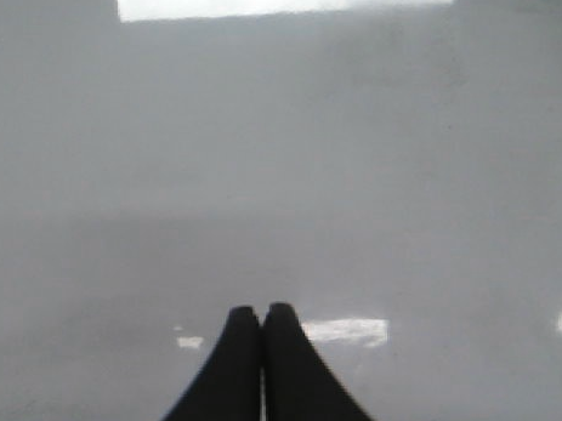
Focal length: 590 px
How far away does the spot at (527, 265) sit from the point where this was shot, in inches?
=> 7.7
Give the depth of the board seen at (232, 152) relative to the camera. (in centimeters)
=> 19.5
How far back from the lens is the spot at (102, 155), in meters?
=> 0.193
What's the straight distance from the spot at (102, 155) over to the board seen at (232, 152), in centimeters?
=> 4.3
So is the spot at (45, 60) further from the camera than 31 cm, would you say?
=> No
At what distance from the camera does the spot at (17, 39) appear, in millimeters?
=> 197
